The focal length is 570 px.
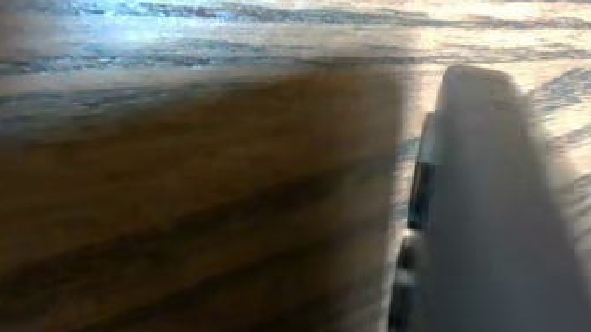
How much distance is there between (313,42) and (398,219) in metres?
0.04

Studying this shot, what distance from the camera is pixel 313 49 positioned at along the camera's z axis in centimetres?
7.7

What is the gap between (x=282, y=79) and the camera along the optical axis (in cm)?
7.7

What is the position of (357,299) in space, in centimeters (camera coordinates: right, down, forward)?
(1.1, 2.3, 9.5)

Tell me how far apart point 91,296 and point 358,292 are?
4.2cm

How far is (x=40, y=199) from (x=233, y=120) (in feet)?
0.08

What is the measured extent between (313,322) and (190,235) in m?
0.03

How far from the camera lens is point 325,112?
0.267 ft

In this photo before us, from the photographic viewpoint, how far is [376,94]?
0.09 m

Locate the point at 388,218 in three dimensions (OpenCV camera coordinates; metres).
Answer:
(0.016, 0.009, 0.093)

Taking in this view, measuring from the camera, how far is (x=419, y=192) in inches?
3.75

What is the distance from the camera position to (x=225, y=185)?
3.03 inches

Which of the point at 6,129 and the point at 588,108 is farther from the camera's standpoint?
the point at 588,108

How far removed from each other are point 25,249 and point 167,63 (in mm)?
26

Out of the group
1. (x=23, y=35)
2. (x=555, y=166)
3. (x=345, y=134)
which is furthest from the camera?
(x=555, y=166)

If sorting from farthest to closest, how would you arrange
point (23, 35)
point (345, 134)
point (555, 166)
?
point (555, 166) > point (345, 134) > point (23, 35)

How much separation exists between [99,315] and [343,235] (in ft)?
0.12

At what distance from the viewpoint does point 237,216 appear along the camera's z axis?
79 millimetres

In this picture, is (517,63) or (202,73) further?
(517,63)

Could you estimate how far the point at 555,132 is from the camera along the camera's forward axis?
10.9 centimetres

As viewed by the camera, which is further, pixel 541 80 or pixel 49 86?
pixel 541 80

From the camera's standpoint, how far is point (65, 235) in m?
0.07

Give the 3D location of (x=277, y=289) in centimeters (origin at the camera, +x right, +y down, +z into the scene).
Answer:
(-0.2, 1.9, 8.6)
